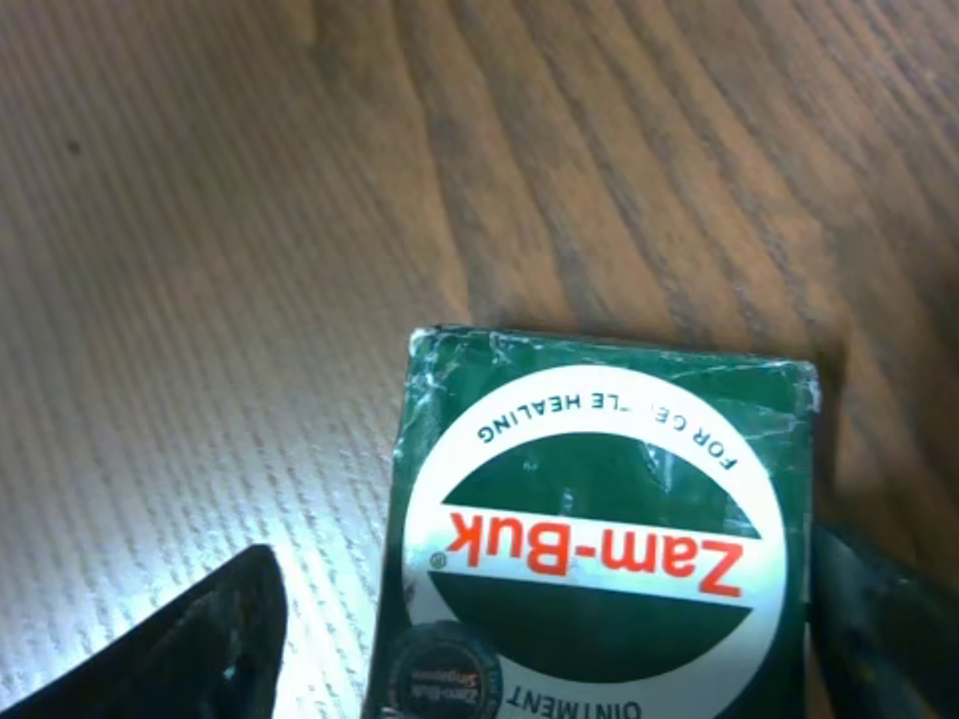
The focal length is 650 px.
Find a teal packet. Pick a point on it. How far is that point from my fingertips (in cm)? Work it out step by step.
Where the fingertips would meet: pixel (524, 594), depth: about 9.5 cm
Teal packet: pixel (596, 576), depth: about 9.2 cm
Ahead = object depth - fingertip depth = 9.2 - 9.5 = -0.3 cm
Right of the fingertips: about 1.0 cm
Down from the fingertips: about -0.3 cm
Distance = sqrt(ahead^2 + right^2 + down^2) = sqrt((-0.3)^2 + 1.0^2 + (-0.3)^2) = 1.1 cm
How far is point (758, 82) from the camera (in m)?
0.13
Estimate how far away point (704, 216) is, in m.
0.13
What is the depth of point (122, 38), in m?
0.15
